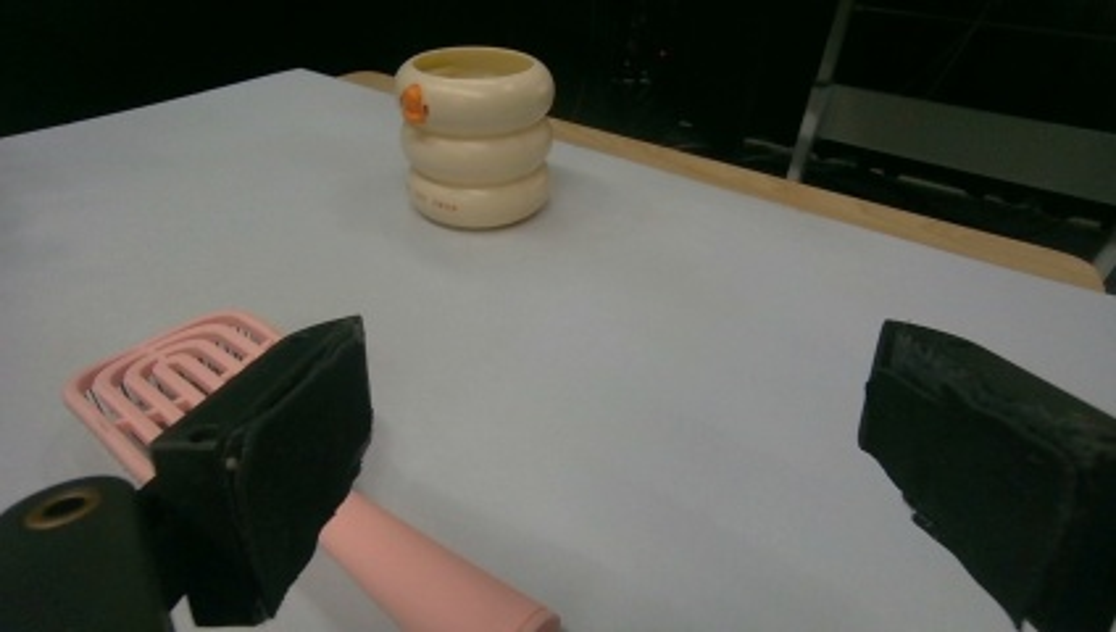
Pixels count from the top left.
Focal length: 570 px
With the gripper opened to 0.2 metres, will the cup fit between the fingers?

yes

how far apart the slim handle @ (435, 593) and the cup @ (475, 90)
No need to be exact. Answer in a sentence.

distance from the slim handle @ (435, 593) to the cup @ (475, 90) is roughly 0.27 metres

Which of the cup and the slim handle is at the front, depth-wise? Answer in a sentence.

For the cup versus the slim handle, closer to the camera is the slim handle.

